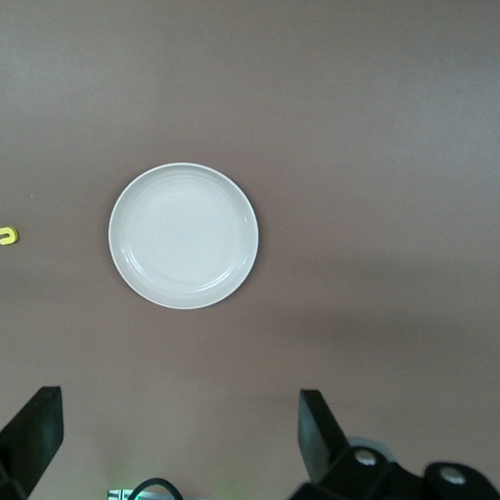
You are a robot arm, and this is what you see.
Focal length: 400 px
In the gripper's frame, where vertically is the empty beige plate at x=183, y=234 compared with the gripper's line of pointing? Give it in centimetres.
Up 3.7 centimeters.
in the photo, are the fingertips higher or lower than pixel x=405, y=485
Higher.
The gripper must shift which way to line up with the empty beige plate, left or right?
Left.
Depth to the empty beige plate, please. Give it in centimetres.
55.3 centimeters.
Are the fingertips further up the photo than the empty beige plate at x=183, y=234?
No.
